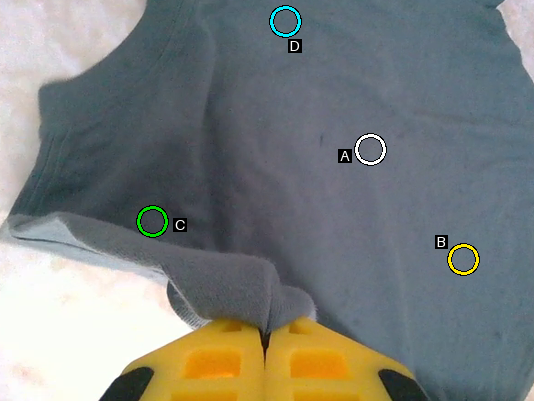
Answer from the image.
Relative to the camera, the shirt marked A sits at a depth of 13.1 in.
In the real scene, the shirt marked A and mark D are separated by 5.3 in, point to point.
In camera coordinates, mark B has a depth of 15.9 in.
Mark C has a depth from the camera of 10.0 in.
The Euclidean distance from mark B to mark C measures 13.3 in.
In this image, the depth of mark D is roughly 11.2 in.
